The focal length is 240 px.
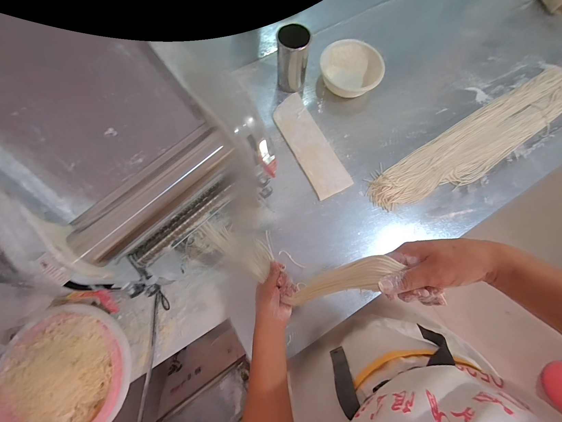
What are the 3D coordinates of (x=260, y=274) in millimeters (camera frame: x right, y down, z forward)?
(-46, 147, 559)

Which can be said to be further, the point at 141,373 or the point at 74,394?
the point at 141,373

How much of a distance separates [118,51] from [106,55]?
15 millimetres

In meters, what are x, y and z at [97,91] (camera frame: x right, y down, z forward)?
(-0.245, -0.160, 0.323)

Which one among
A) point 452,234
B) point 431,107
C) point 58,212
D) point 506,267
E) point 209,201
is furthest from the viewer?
point 431,107

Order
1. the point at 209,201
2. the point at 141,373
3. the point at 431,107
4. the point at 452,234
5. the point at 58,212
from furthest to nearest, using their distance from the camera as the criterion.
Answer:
1. the point at 431,107
2. the point at 452,234
3. the point at 141,373
4. the point at 209,201
5. the point at 58,212

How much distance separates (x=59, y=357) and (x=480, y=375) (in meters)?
0.722

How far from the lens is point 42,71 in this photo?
0.990 ft

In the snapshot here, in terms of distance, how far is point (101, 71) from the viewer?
32.0 centimetres

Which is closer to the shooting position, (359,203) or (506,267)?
(506,267)

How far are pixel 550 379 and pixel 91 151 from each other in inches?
85.60

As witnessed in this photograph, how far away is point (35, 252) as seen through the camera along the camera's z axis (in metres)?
0.268

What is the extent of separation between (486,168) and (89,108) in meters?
0.969

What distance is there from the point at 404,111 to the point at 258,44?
0.528 metres

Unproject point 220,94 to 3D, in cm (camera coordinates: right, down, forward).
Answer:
(-8.1, -15.7, 32.5)

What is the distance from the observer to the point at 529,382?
1.374 metres

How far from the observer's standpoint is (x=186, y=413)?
0.780 metres

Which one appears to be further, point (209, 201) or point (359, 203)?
point (359, 203)

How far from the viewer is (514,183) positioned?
2.344 feet

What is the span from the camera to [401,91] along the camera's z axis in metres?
0.813

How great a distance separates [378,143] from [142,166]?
656mm

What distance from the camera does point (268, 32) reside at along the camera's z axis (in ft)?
2.586

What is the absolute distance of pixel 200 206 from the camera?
457mm
